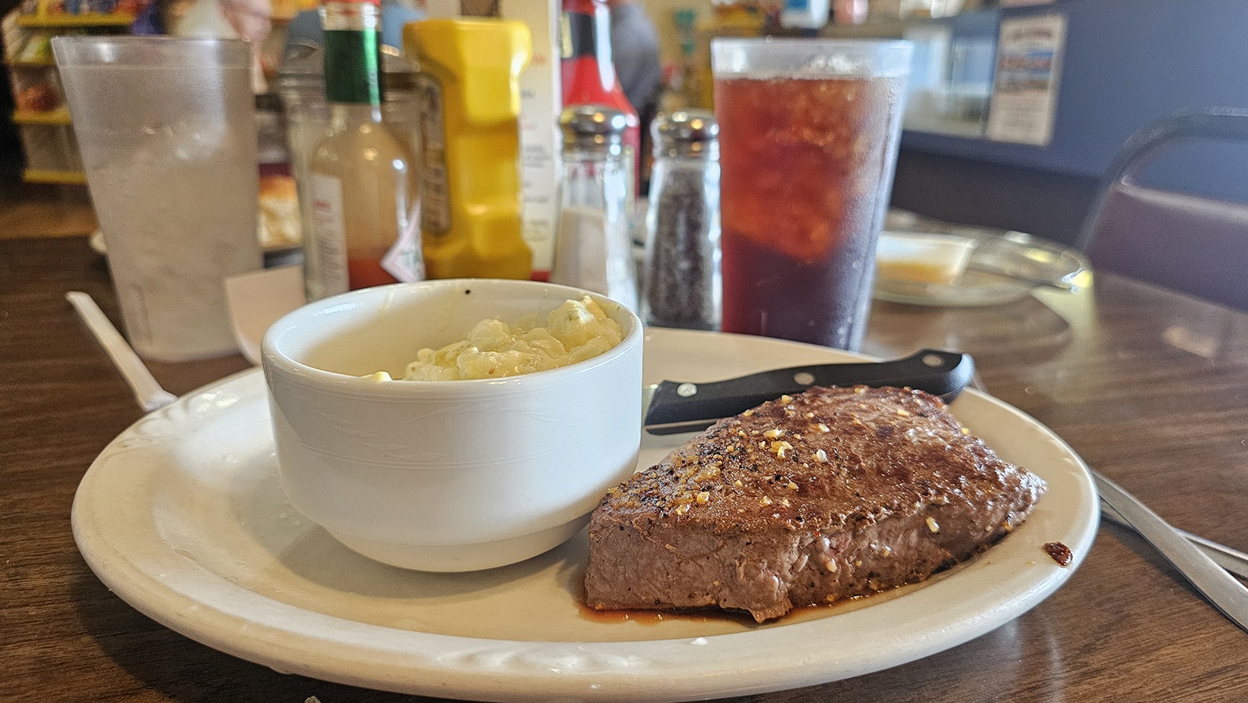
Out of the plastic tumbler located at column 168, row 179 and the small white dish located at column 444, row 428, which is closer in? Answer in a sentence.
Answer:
Of the two, the plastic tumbler located at column 168, row 179 and the small white dish located at column 444, row 428, the one nearest the camera is the small white dish.
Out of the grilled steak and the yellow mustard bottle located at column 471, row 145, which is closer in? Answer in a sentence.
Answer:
Of the two, the grilled steak and the yellow mustard bottle located at column 471, row 145, the one nearest the camera is the grilled steak.
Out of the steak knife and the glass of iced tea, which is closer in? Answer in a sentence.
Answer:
Of the two, the steak knife and the glass of iced tea, the one nearest the camera is the steak knife.
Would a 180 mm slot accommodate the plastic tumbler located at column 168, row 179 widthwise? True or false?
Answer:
True.
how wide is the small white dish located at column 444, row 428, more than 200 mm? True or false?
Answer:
False.
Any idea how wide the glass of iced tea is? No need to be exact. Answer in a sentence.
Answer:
To grasp the glass of iced tea, the gripper must open about 75 mm.
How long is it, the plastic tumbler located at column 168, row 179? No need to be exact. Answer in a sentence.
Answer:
The real-world length of the plastic tumbler located at column 168, row 179 comes to approximately 141 mm.
